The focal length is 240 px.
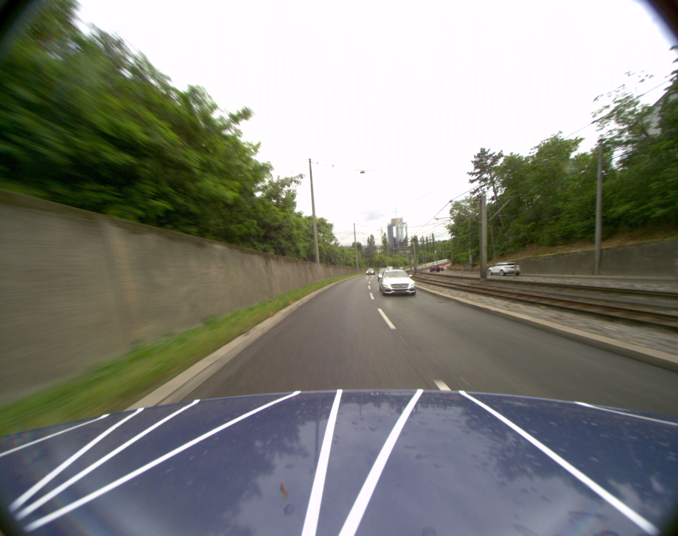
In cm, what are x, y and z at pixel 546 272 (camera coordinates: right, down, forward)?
(2326, 19, 2682)

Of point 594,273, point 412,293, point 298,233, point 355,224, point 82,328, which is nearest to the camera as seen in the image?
point 82,328

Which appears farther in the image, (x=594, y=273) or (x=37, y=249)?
(x=594, y=273)

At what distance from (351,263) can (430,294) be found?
3915 cm

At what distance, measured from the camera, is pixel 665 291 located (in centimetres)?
993

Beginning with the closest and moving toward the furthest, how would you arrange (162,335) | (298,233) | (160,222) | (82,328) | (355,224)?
(82,328) → (162,335) → (160,222) → (298,233) → (355,224)

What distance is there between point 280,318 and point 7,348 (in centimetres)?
541

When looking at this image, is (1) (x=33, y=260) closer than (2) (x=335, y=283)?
Yes

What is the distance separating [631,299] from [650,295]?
2.04ft

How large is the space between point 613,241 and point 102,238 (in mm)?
33418

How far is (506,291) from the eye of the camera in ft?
45.0

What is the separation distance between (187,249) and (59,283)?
2704mm

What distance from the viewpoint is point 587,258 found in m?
22.2

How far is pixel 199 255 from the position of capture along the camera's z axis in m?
6.20

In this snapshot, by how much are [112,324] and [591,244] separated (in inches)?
1376

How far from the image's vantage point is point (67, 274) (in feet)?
10.6

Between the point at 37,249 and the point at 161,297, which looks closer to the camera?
the point at 37,249

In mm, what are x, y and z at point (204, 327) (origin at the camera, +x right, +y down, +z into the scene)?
(-3300, 1371, 5788)

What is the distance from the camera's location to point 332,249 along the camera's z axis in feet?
121

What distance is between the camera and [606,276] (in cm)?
1974

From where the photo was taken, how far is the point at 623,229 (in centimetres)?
2106

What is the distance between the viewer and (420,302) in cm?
1089

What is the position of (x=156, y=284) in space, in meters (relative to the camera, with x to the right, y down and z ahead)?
(-3.62, 0.27, 4.68)
